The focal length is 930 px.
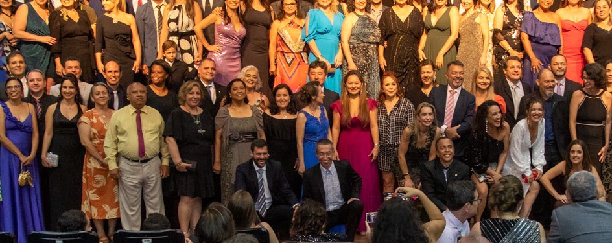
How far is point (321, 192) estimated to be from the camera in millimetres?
6907

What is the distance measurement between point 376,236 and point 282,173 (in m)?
2.30

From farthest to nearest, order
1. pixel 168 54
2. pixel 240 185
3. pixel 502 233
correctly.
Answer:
1. pixel 168 54
2. pixel 240 185
3. pixel 502 233

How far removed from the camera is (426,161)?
727cm

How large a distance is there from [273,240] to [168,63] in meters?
3.24

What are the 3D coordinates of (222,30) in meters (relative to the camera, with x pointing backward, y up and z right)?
(-8.38, 0.81, -0.74)

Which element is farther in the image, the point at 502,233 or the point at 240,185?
the point at 240,185

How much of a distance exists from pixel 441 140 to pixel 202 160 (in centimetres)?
193

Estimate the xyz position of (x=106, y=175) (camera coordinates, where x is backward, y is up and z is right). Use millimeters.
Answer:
(-7526, -430, -1567)

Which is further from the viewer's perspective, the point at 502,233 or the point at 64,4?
the point at 64,4

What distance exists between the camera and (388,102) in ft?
24.9

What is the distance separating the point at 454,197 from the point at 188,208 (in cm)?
309

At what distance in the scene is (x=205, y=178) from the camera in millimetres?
7498

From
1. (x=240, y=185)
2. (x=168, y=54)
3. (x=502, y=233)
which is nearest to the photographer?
(x=502, y=233)

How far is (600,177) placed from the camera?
7481mm

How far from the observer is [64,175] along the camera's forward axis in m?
7.64

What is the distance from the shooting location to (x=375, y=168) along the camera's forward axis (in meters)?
7.74

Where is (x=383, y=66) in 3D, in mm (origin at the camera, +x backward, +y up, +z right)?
(-8552, 507, 715)

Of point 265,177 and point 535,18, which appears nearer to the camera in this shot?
point 265,177

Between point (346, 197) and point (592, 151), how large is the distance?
6.77ft

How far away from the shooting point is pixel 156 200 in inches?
293

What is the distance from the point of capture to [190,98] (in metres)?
7.35

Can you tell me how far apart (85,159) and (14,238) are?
2.10 metres
